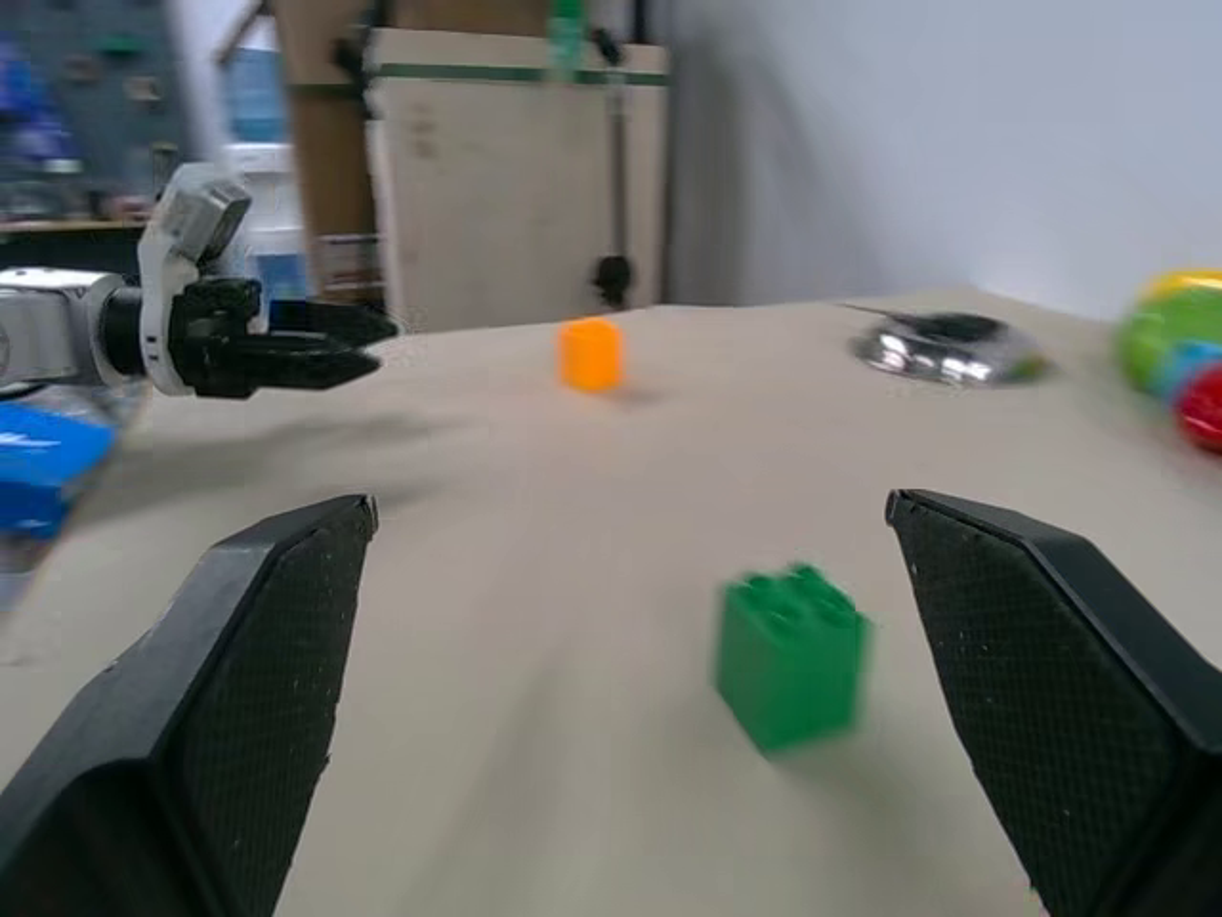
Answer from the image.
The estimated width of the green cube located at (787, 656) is 5 cm.
